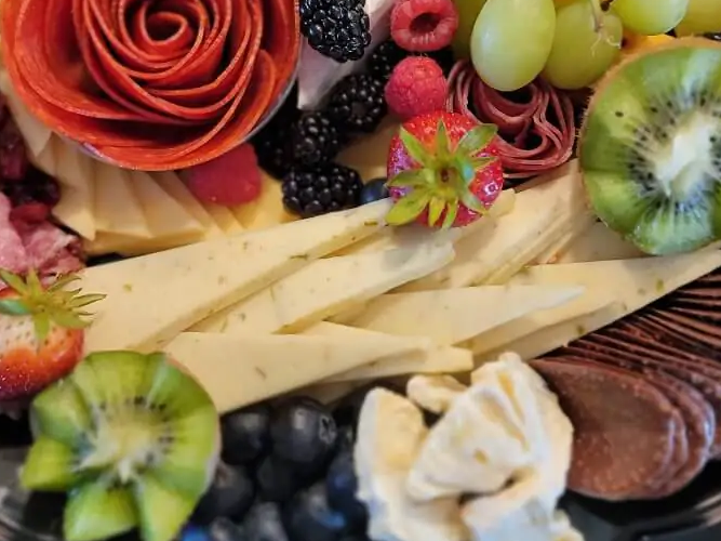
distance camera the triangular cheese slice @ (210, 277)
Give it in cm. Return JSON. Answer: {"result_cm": 37}
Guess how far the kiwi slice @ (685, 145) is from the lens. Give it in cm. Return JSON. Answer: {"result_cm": 36}
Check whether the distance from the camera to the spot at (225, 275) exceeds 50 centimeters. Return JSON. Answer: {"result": false}
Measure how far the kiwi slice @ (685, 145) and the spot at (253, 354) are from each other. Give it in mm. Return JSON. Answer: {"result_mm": 107}
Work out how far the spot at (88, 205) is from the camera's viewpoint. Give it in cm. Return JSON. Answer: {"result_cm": 39}
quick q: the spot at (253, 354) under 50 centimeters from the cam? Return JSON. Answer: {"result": true}
